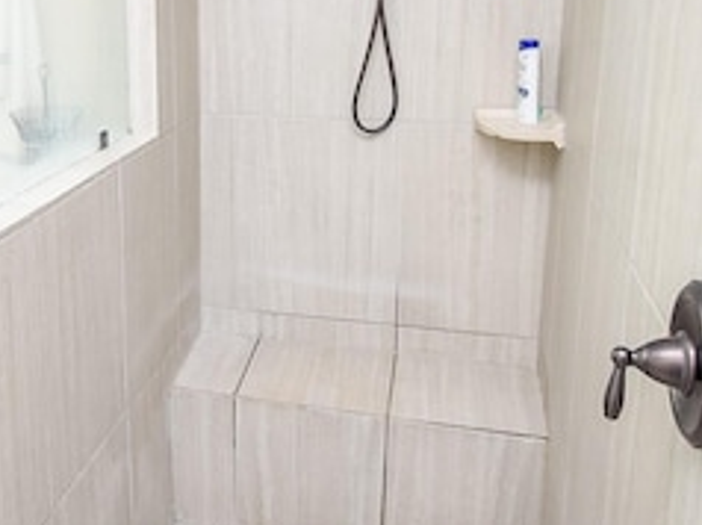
The camera is separated from the shower valve handle @ (682,367) by 3.2 feet.
The camera is separated from the built-in shower bench by 7.4 feet.
The camera is separated from the spot at pixel (296,92) by 8.0 feet.
The camera is separated from the spot at pixel (387,269) by 8.1 feet.
The camera is separated from the spot at pixel (314,204) by 8.2 feet.
The camera is separated from the spot at pixel (485,92) by 7.6 feet.
